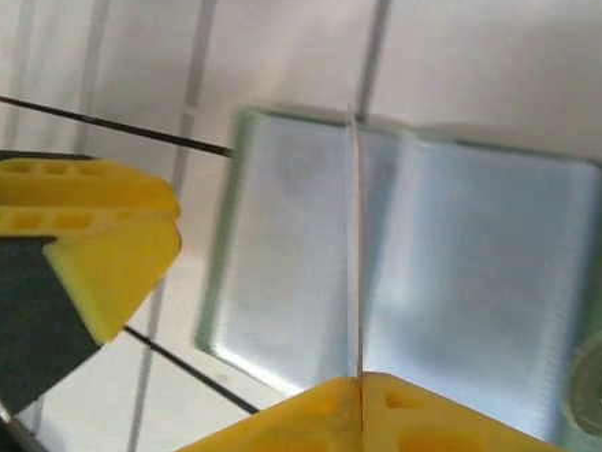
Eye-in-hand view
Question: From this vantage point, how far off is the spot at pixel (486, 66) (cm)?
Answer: 16.0

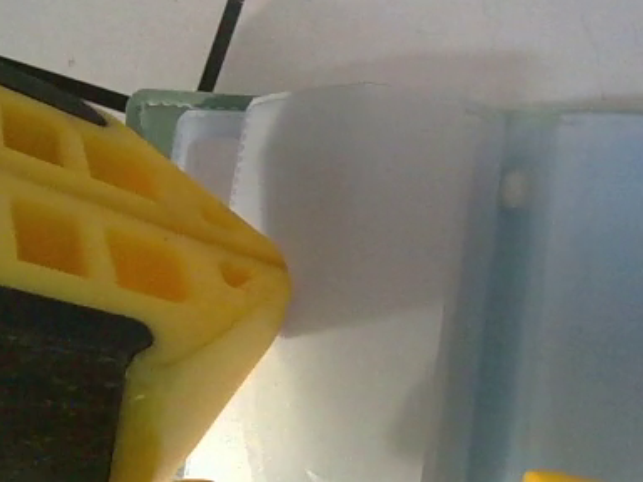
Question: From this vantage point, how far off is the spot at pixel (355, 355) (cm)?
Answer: 10.9

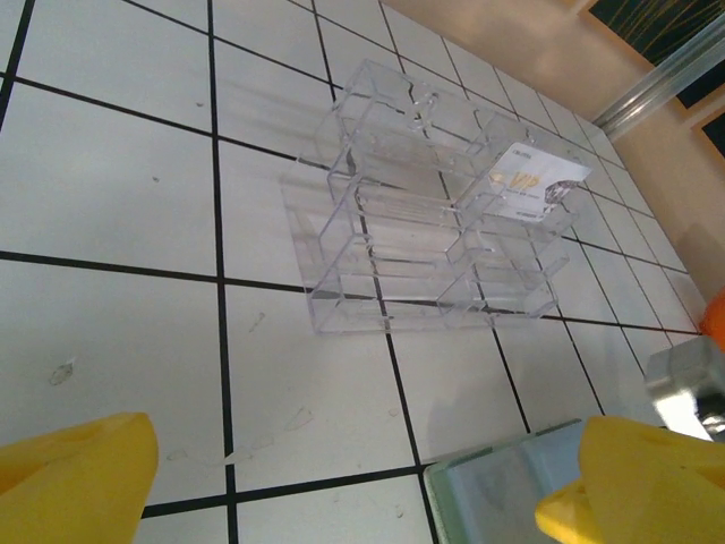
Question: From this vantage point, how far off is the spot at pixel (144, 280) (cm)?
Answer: 20.2

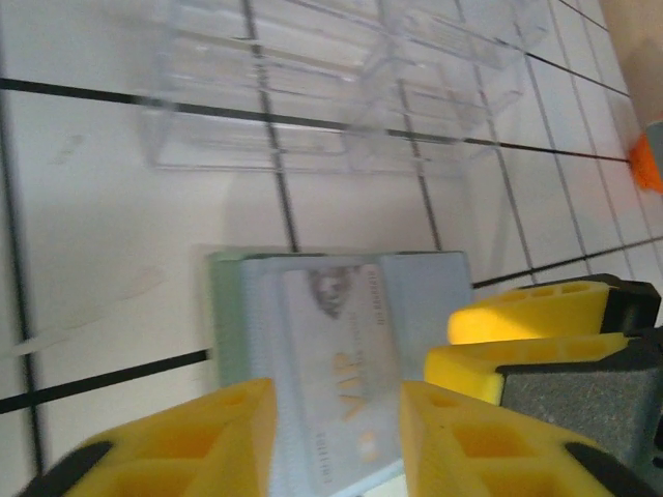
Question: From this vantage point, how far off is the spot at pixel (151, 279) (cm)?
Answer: 14.5

